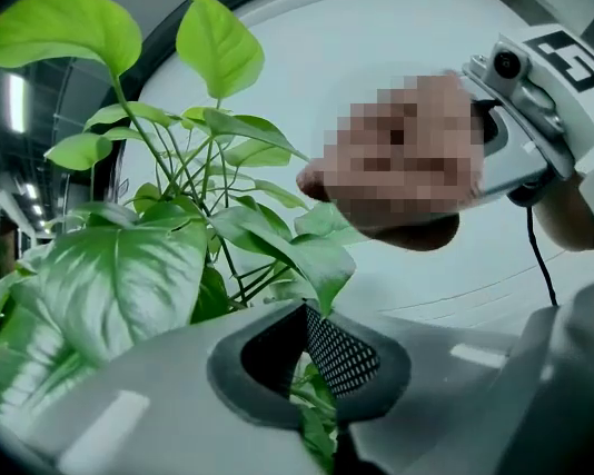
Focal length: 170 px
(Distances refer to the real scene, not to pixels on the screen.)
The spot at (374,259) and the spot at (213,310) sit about 413 mm from each other.
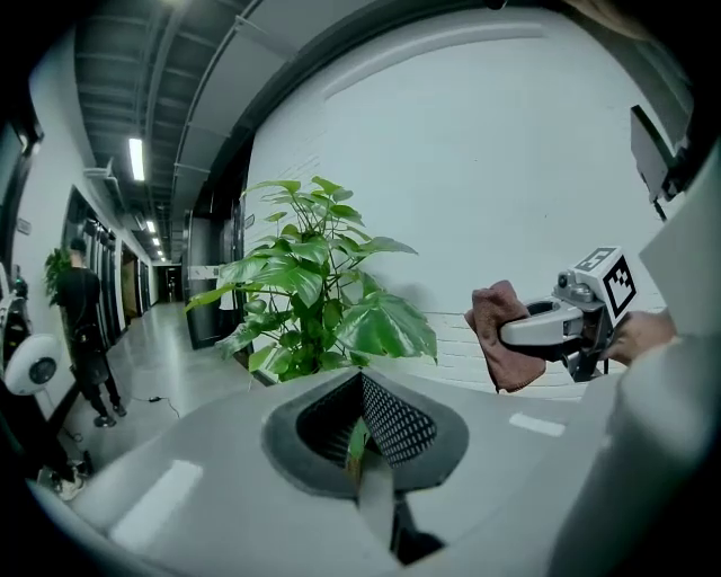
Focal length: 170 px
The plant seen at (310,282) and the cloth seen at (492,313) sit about 344 mm from each other.
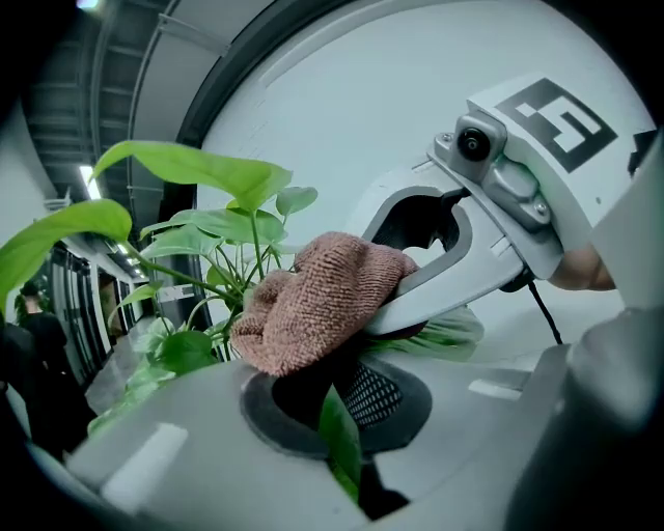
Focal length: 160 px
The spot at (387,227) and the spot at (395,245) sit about 18 mm from each other.
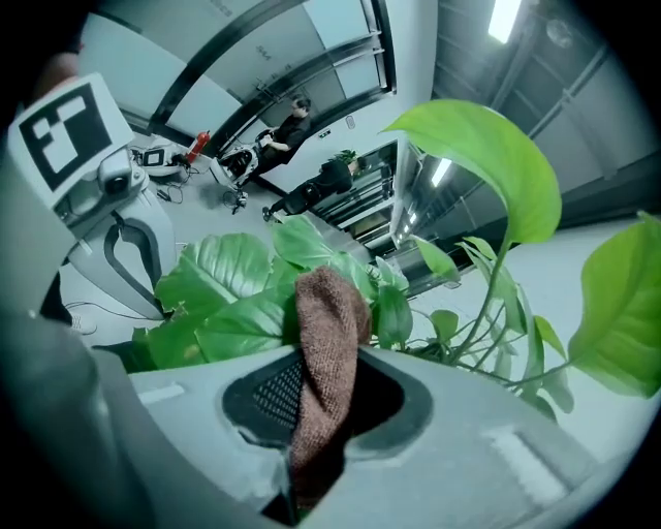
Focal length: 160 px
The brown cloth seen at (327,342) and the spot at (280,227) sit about 210 mm from each other.
